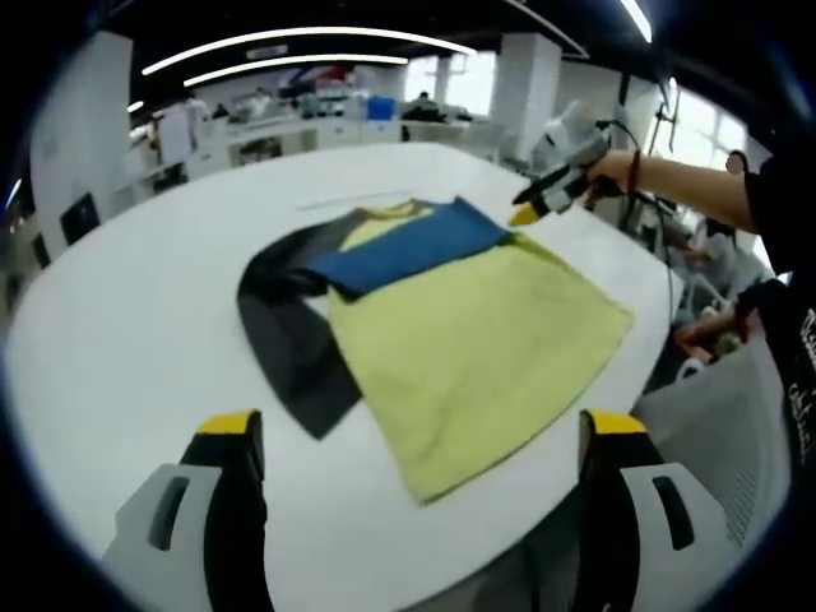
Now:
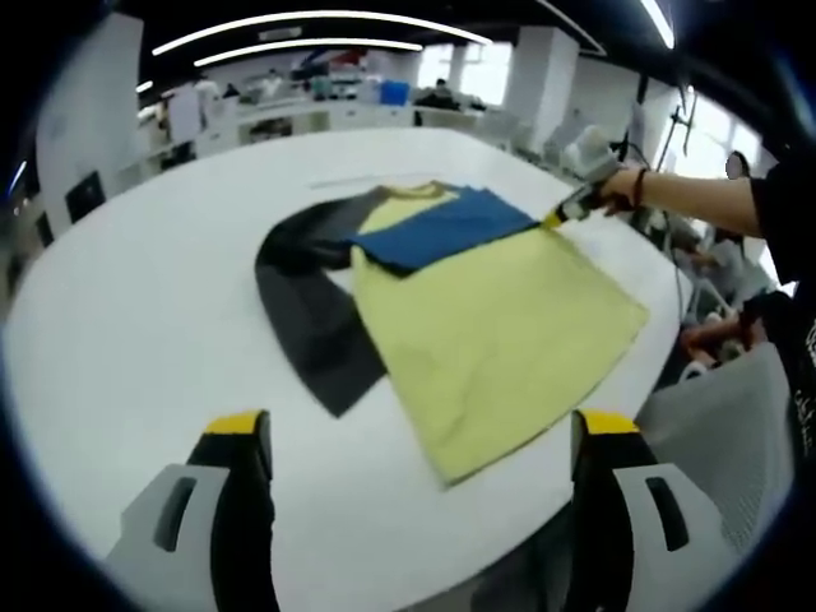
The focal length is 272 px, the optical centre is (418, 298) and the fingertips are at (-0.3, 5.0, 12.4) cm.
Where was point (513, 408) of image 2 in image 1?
[491, 424]
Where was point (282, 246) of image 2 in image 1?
[261, 277]
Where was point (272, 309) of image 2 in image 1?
[253, 337]
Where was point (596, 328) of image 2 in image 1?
[577, 337]
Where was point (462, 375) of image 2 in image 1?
[437, 395]
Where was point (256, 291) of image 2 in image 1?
[239, 320]
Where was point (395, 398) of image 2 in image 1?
[372, 420]
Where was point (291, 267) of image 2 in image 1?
[271, 296]
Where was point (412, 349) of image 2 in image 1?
[388, 371]
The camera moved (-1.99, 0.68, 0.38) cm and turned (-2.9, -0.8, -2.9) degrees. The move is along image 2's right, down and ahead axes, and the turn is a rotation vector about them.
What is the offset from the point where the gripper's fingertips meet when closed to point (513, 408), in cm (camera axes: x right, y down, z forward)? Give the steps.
In image 1: (491, 424)
Lens distortion: too large to triangulate
Depth by eye ≈ 19.2 cm
Right of the camera ≈ 7.5 cm
Down from the camera ≈ 8.6 cm
Offset = (right, down, depth) - fingertips = (7.5, 8.6, 19.2) - (-0.3, 5.0, 12.4) = (7.8, 3.6, 6.8) cm
If I closed now, would that point be between the fingertips? no
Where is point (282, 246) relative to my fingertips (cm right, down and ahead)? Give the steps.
In image 1: (261, 277)
Lens distortion: too large to triangulate
Depth by eye ≈ 26.9 cm
Right of the camera ≈ -15.0 cm
Down from the camera ≈ -5.7 cm
Offset = (right, down, depth) - fingertips = (-15.0, -5.7, 26.9) - (-0.3, 5.0, 12.4) = (-14.7, -10.7, 14.5) cm
If I closed now, would that point be between the fingertips? no
